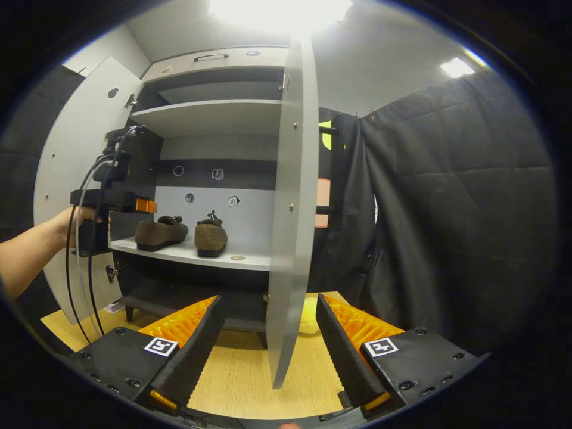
How do the point at (429,227) and the point at (375,288) compare, which is closer to the camera?
Answer:
The point at (429,227)
Less than 100 centimetres from the camera: is that where the point at (183,148) is? Return a boolean.
Answer:
True
What is the distance between the point at (375,288) and the point at (183,148), measured point to point?
Answer:
Approx. 123.9 centimetres
closer one? the point at (233,242) / the point at (369,263)
Answer:
The point at (233,242)
Which sits further from the lens, the point at (188,251) or the point at (369,276)?
Answer:
The point at (369,276)
Quick check: how far is the point at (429,227) from the point at (188,251)?
Answer:
Approx. 94.4 centimetres
Kindly provide the distance between the point at (369,263) and the point at (369,276).
Answer:
Approx. 9.1 centimetres
